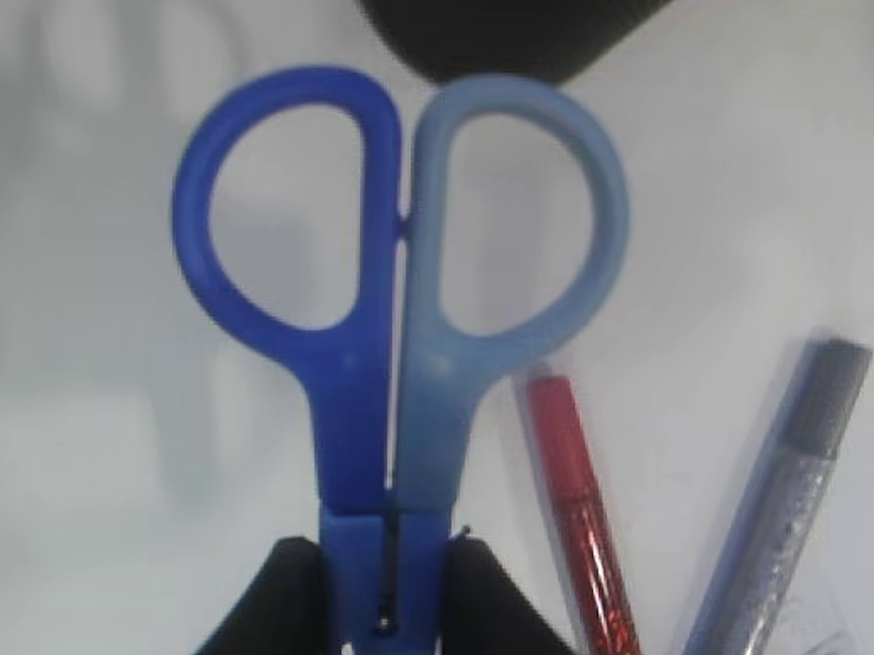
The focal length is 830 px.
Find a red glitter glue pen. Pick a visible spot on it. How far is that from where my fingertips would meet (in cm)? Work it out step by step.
Where the fingertips would meet: at (382, 598), depth: about 12.0 cm
Red glitter glue pen: at (562, 456), depth: about 22.6 cm
Ahead = object depth - fingertip depth = 22.6 - 12.0 = 10.6 cm
Right of the fingertips: about 5.1 cm
Down from the fingertips: about -1.1 cm
Total distance = sqrt(ahead^2 + right^2 + down^2) = sqrt(10.6^2 + 5.1^2 + (-1.1)^2) = 11.8 cm
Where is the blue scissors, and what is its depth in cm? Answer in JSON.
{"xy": [386, 533], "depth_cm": 10.9}
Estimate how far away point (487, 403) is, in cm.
23.3
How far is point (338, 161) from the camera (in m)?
0.221
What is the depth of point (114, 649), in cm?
22.8
